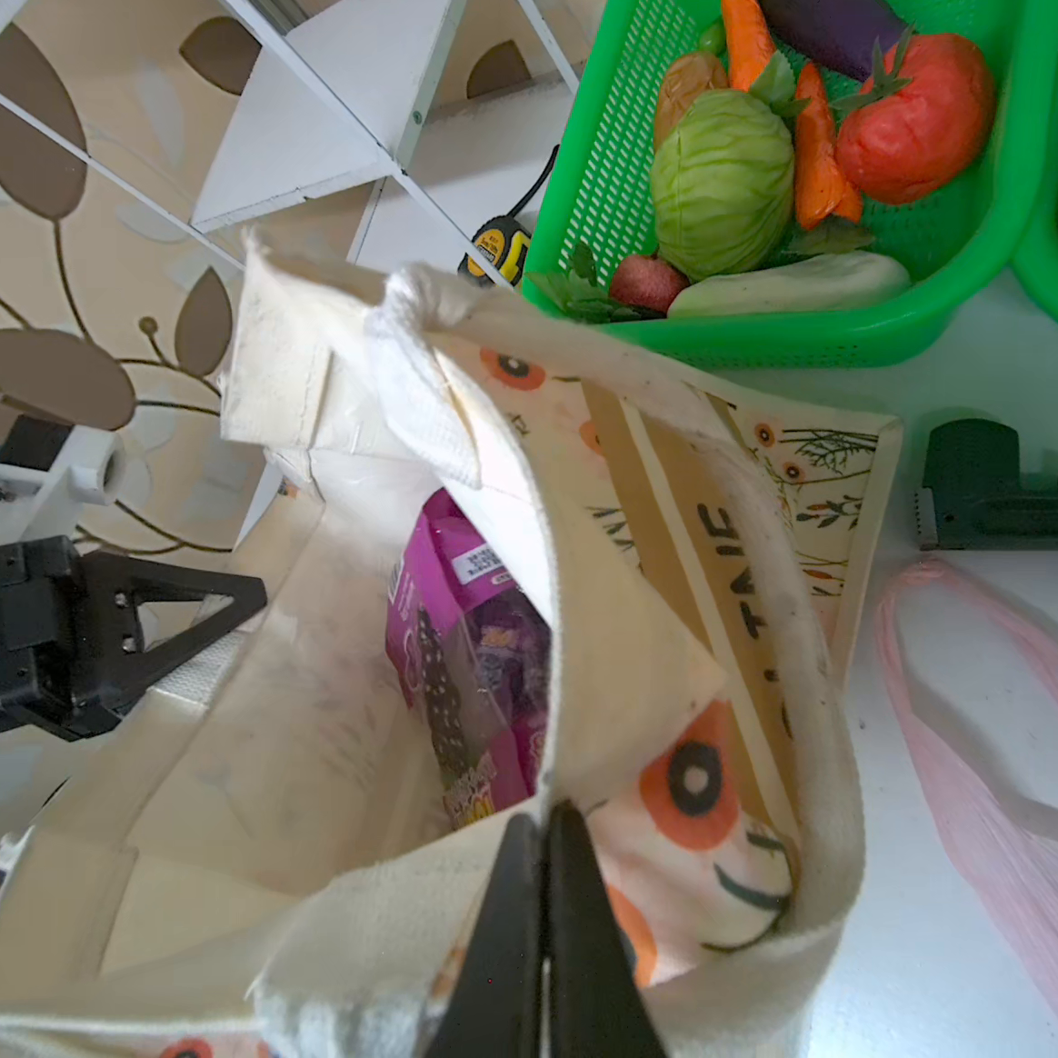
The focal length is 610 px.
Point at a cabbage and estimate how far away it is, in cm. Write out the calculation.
Location: (725, 158)
Edges: (651, 185), (792, 185)
Size in pixels = 792 - 651 = 141 px
Actual size ~ 7.8 cm
Distance = focal length * actual size / size in pixels = 610 * 7.8 / 141 = 33.7 cm
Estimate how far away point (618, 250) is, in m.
0.438
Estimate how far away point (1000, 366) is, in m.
0.317
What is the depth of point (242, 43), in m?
0.662
